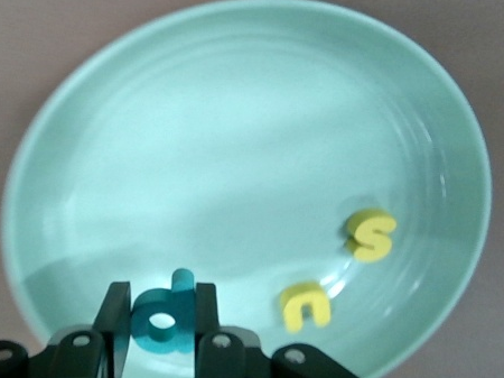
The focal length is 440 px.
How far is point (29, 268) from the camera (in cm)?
18.0
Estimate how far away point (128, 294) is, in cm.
15.4
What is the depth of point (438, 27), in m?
0.175
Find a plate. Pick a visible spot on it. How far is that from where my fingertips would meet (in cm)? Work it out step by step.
Where the fingertips would meet: at (164, 310), depth ≈ 16.4 cm
Plate: at (216, 145), depth ≈ 18.3 cm
Ahead = object depth - fingertip depth = 18.3 - 16.4 = 1.9 cm
Right of the fingertips ≈ 2.1 cm
Down from the fingertips ≈ -6.3 cm
Total distance = √(ahead² + right² + down²) = √(1.9² + 2.1² + (-6.3)²) = 6.9 cm
